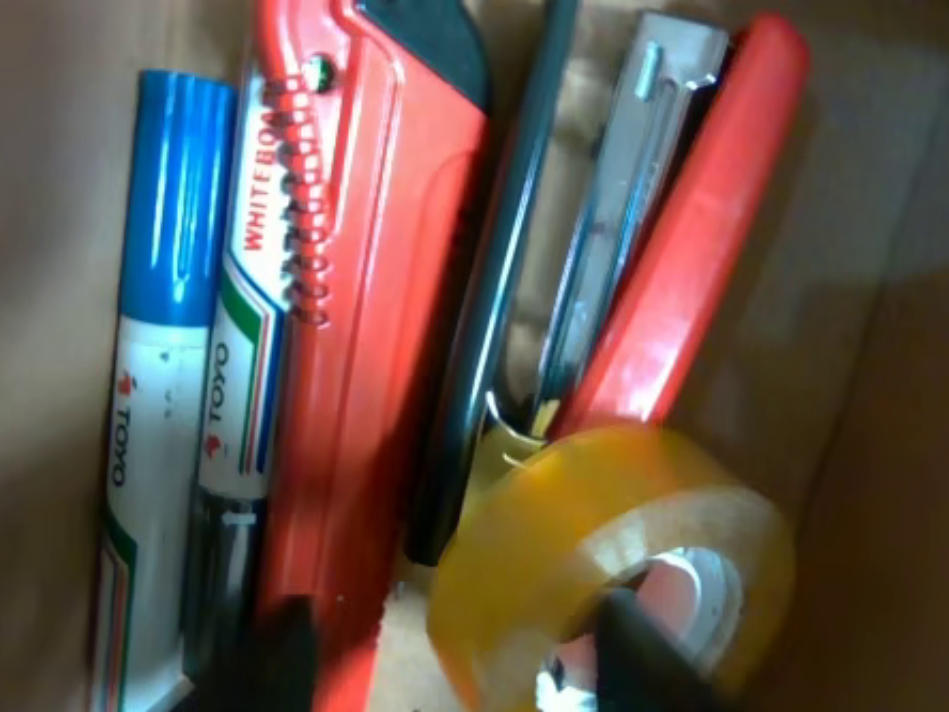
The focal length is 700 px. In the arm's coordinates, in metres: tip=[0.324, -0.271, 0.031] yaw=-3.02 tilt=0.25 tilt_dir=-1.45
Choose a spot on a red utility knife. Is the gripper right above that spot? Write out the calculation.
Red utility knife: pixel (375, 63)
Where the gripper would land: (436, 629)
Gap right in the picture ≈ -0.009 m
Gap up in the picture ≈ 0.076 m
Picture right, in the arm's axes = (cos(yaw), sin(yaw)) = (cos(-3.02), sin(-3.02)) = (-0.993, -0.121)
Picture up, in the arm's axes = (-sin(yaw), cos(yaw)) = (0.121, -0.993)
Move = gap right * picture right + gap up * picture up = -0.009 * (-0.993, -0.121) + 0.076 * (0.121, -0.993) = (0.018, -0.074) m
Goal = tip + move = (0.324, -0.271) + (0.018, -0.074) = (0.342, -0.345) m
Distance to move = sqrt(0.018^2 + (-0.074)^2) = 0.076 m
Lined up (within 0.02 m)? 0.076 >= 0.02, so no
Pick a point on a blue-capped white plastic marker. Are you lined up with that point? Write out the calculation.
Blue-capped white plastic marker: pixel (184, 129)
Where the gripper would land: (436, 629)
Gap right in the picture ≈ -0.037 m
Gap up in the picture ≈ 0.068 m
Picture right, in the arm's axes = (cos(yaw), sin(yaw)) = (cos(-3.02), sin(-3.02)) = (-0.993, -0.121)
Picture up, in the arm's axes = (-sin(yaw), cos(yaw)) = (0.121, -0.993)
Move = gap right * picture right + gap up * picture up = -0.037 * (-0.993, -0.121) + 0.068 * (0.121, -0.993) = (0.045, -0.063) m
Goal = tip + move = (0.324, -0.271) + (0.045, -0.063) = (0.369, -0.334) m
Distance to move = sqrt(0.045^2 + (-0.063)^2) = 0.077 m
Lined up (within 0.02 m)? 0.077 >= 0.02, so no
